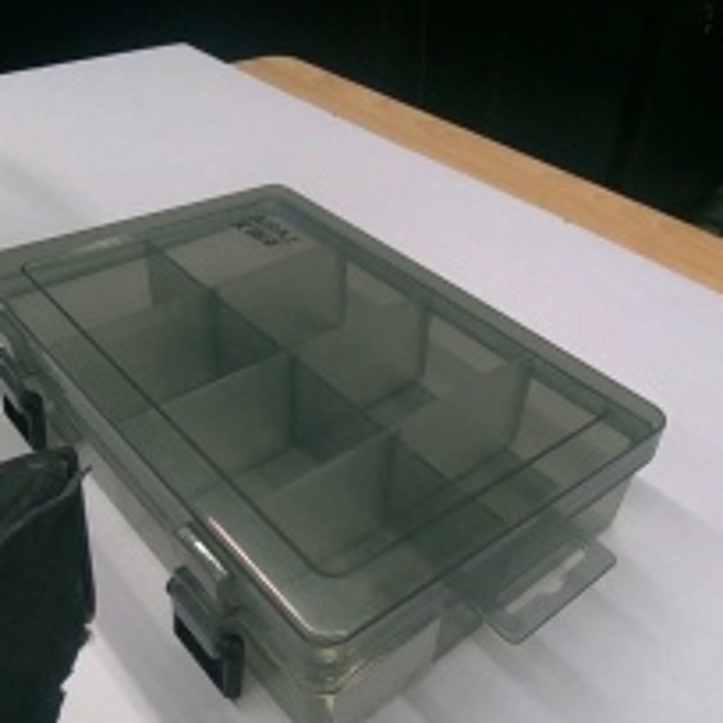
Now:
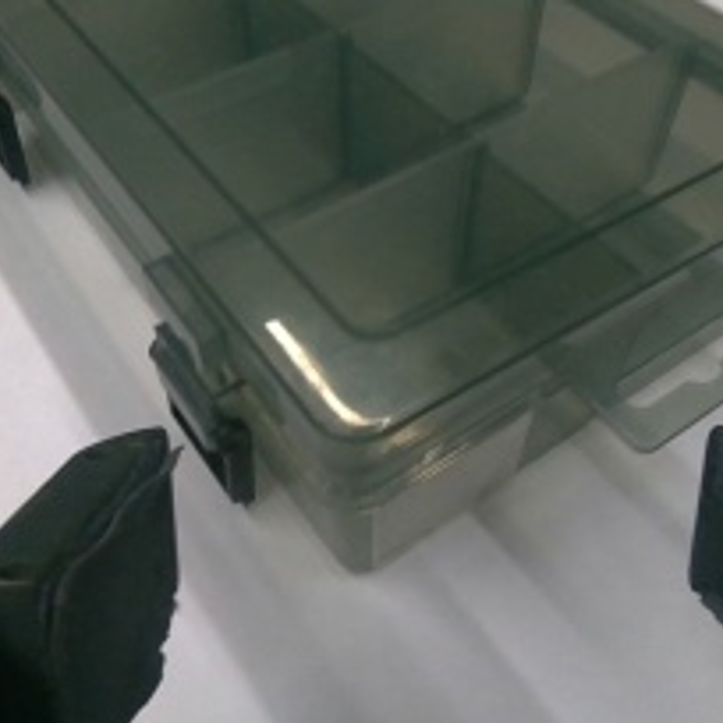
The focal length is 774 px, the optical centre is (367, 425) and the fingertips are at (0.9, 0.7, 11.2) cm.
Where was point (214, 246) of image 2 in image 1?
[220, 514]
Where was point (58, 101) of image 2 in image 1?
[91, 400]
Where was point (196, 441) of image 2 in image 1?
[201, 653]
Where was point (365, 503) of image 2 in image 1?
[327, 689]
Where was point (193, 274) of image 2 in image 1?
[208, 534]
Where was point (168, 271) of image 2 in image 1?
[189, 532]
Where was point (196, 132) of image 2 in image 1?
[190, 422]
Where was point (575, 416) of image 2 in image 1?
[471, 621]
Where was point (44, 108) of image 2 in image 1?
[74, 402]
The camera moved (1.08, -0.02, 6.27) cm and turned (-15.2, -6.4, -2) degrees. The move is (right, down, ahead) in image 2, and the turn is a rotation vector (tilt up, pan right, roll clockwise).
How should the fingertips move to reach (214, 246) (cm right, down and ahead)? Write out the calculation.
Same point in image 1: (220, 514)
Lens distortion: small
Without the rotation = (220, 514) rotated by (15.2, 6.4, 2) degrees = (309, 304)
Shift in x = 309 - 214 = 95 px
Pixels from centre = 309 - 367 = -58 px
Depth = (focal length * move right - pixels from centre * move ahead) / shift = (774 * 1.08 - (-58) * 6.27) / 95 = (835.92 - (-363.66)) / 95 = 1199.58 / 95 = 12.6 cm
Right of the camera = (x - centre x) * depth / focal length = (214 - 367) * 12.6 / 774 = -2.5 cm
Down from the camera = (y - centre y) * depth / focal length = (246 - 425) * 12.6 / 774 = -2.9 cm
Offset = (right, down, depth) - fingertips = (-2.5, -2.9, 12.6) - (0.9, 0.7, 11.2) = (-3.4, -3.6, 1.4) cm
If I closed now, would that point be between the fingertips? no
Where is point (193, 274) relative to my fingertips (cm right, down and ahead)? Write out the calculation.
Same point in image 1: (208, 534)
Lens distortion: small
Without the rotation = (208, 534) rotated by (15.2, 6.4, 2) degrees = (297, 323)
Shift in x = 297 - 193 = 104 px
Pixels from centre = 297 - 367 = -70 px
Depth = (focal length * move right - pixels from centre * move ahead) / shift = (774 * 1.08 - (-70) * 6.27) / 104 = (835.92 - (-438.9)) / 104 = 1274.82 / 104 = 12.3 cm
Right of the camera = (x - centre x) * depth / focal length = (193 - 367) * 12.3 / 774 = -2.8 cm
Down from the camera = (y - centre y) * depth / focal length = (274 - 425) * 12.3 / 774 = -2.4 cm
Offset = (right, down, depth) - fingertips = (-2.8, -2.4, 12.3) - (0.9, 0.7, 11.2) = (-3.7, -3.1, 1.1) cm
If I closed now, would that point be between the fingertips? no
